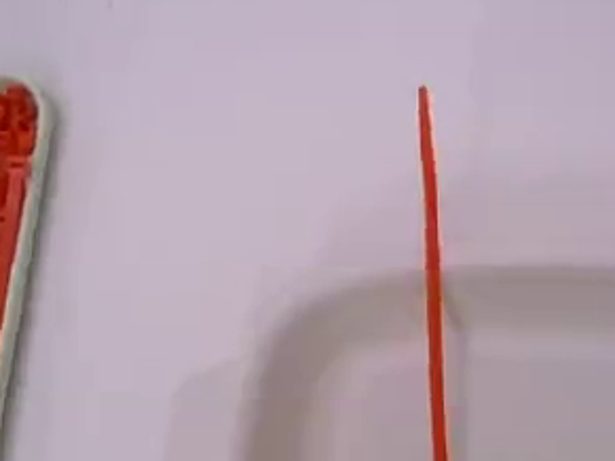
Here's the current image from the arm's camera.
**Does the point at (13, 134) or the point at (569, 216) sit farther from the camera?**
point at (13, 134)

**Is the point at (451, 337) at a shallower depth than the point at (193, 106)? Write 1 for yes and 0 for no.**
1

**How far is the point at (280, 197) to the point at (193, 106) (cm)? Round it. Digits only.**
7

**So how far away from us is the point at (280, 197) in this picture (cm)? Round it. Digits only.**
36

